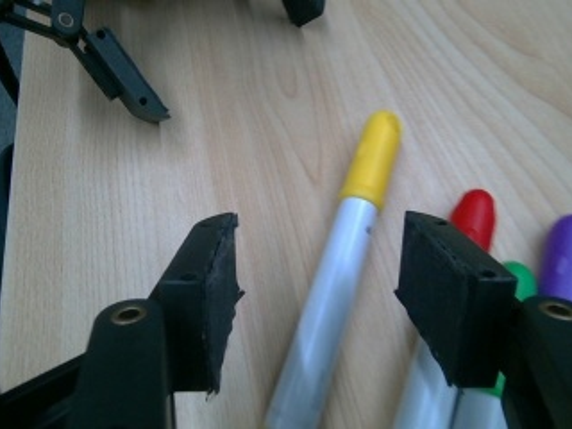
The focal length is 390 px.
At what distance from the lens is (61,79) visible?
0.188 m

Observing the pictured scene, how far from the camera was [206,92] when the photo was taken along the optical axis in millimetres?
185

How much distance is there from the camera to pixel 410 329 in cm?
13.6

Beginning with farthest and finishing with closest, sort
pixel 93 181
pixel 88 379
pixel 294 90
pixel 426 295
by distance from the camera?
pixel 294 90, pixel 93 181, pixel 426 295, pixel 88 379

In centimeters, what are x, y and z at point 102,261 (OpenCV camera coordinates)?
(-6.9, 1.8, 14.7)

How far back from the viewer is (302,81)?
189 millimetres

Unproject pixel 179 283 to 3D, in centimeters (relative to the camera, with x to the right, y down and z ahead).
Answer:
(-1.9, 1.2, 6.9)

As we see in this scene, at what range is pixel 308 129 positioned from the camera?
17.5 centimetres

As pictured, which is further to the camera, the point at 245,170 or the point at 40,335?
the point at 245,170

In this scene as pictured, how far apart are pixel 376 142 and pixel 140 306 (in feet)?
0.386

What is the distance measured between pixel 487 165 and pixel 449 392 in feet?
0.322

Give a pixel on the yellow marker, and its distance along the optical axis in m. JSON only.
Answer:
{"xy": [338, 269], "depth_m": 0.134}

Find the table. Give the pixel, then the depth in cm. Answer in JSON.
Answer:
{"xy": [204, 117], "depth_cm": 17.8}

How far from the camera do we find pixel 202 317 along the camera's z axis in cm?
7.0

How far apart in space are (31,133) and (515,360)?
7.77 inches

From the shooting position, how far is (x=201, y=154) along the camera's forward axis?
169 mm

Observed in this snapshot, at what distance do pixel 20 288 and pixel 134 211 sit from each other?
0.048 m

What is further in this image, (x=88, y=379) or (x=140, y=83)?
(x=140, y=83)

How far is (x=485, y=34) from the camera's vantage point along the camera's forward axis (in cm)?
20.4
